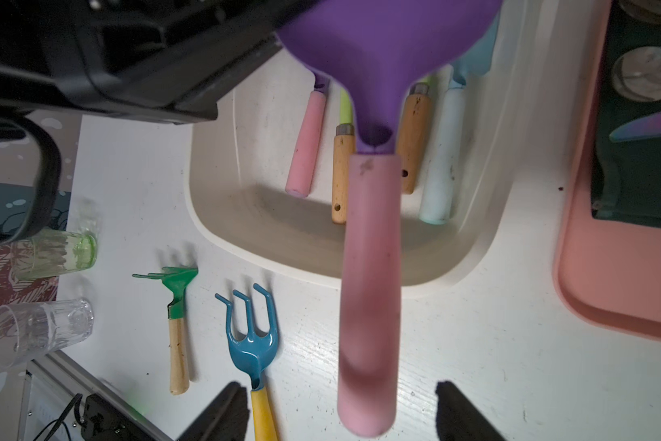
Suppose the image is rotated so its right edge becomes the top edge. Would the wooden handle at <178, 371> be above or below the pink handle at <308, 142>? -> Below
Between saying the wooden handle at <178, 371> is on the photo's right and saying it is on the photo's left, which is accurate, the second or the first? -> The second
